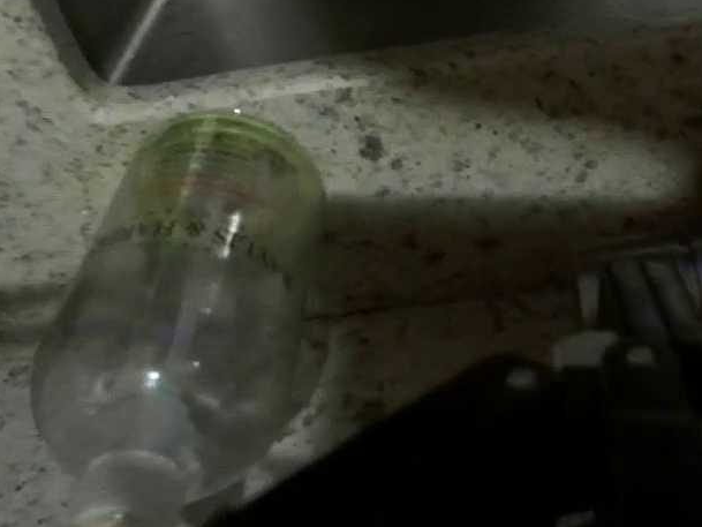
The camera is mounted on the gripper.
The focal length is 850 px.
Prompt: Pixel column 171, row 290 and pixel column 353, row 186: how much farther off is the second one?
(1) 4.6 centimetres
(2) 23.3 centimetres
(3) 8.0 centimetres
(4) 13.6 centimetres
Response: 3

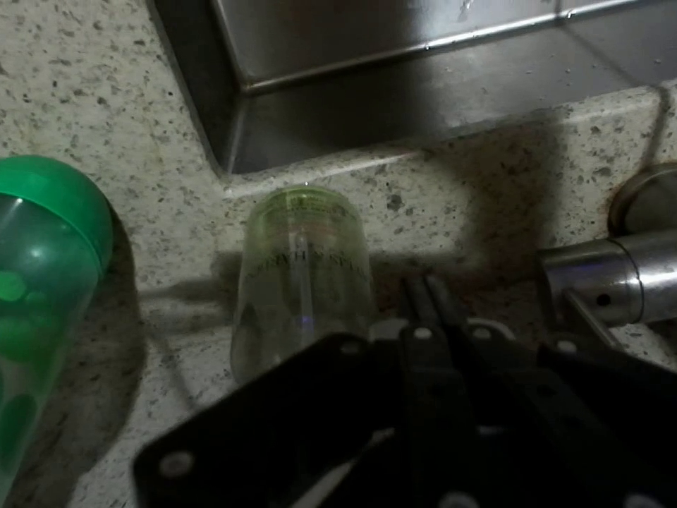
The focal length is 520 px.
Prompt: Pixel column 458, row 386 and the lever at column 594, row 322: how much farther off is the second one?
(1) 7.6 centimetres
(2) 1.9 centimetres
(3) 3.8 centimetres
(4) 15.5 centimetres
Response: 4

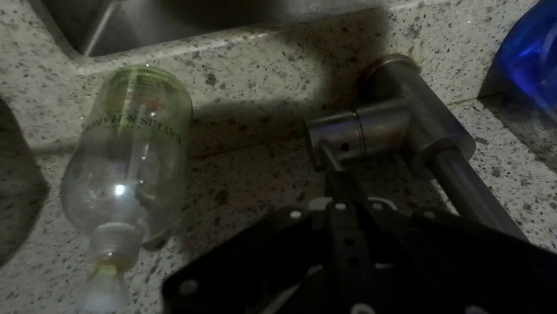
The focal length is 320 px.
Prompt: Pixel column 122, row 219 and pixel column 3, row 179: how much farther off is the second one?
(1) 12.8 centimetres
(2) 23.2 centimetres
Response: 1

